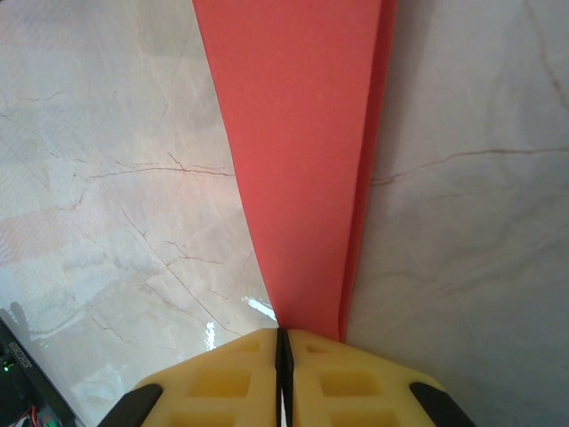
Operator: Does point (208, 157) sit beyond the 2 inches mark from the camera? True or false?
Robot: True
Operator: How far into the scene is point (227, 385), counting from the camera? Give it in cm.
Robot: 7.0 centimetres.
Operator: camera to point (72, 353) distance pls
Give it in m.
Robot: Roughly 0.240 metres from the viewpoint.
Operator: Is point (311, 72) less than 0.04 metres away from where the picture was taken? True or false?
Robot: False
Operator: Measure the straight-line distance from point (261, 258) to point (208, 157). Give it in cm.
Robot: Straight line: 3.0 centimetres.
